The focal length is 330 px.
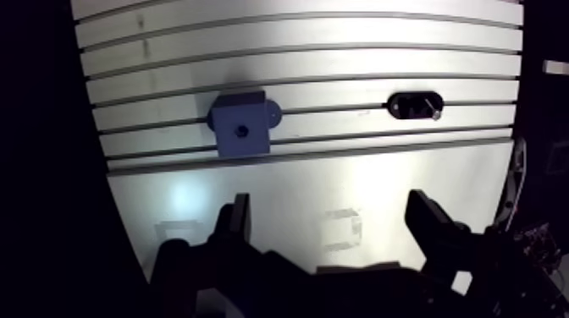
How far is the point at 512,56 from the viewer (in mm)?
464

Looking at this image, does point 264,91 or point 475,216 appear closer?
point 264,91

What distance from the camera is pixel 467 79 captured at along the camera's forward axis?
488mm

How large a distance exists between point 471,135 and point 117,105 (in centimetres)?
64.2

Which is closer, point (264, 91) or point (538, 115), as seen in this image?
point (264, 91)

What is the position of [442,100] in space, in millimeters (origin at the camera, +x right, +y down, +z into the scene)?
(289, -106, 492)

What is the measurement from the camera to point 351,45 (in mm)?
472

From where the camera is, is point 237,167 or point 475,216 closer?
point 237,167

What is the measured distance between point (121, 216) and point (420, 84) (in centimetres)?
59.4

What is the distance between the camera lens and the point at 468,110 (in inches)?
20.18

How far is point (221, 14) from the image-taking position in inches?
17.38

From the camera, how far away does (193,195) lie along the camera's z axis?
0.560 metres

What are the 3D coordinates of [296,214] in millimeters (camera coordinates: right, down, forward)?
(44, 94, 583)

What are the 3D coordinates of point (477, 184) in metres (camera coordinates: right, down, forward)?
(0.420, 0.046, 0.567)

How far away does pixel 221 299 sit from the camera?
0.679 metres

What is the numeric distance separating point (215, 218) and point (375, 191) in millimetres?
295

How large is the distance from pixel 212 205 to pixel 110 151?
0.688ft

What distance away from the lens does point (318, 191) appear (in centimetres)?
56.4

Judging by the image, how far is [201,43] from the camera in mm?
460

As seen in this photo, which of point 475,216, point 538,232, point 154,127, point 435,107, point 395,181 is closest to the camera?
point 435,107

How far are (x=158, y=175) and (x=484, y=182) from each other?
63.5 centimetres

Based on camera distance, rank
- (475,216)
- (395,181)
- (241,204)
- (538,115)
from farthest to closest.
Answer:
(538,115)
(475,216)
(395,181)
(241,204)

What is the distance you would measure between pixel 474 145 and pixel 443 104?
0.120m
